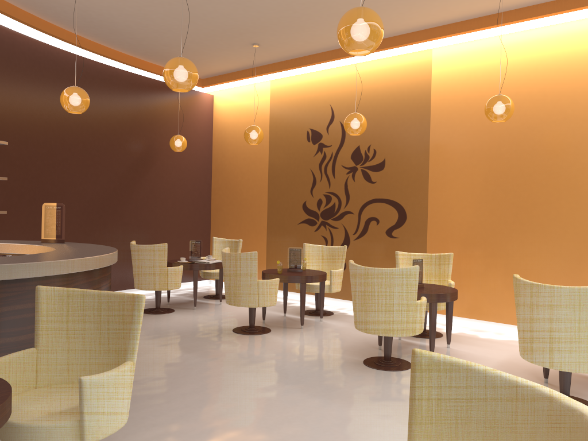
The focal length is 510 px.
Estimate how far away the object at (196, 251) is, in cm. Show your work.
Endpoints: (195, 240), (195, 260)
Real size ≈ 31.5 cm
Size in the image = 260 − 240 = 20 px
Depth = focal length × real size / size in the image = 510 × 31.5 / 20 = 803.2 cm
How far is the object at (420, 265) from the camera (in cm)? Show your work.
Endpoints: (419, 258), (419, 284)
Real size ≈ 27.8 cm
Size in the image = 284 − 258 = 26 px
Depth = focal length × real size / size in the image = 510 × 27.8 / 26 = 545.3 cm
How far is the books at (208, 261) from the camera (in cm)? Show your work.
Endpoints: (190, 261), (221, 261)
Real size ≈ 48.0 cm
Size in the image = 221 − 190 = 31 px
Depth = focal length × real size / size in the image = 510 × 48.0 / 31 = 789.7 cm
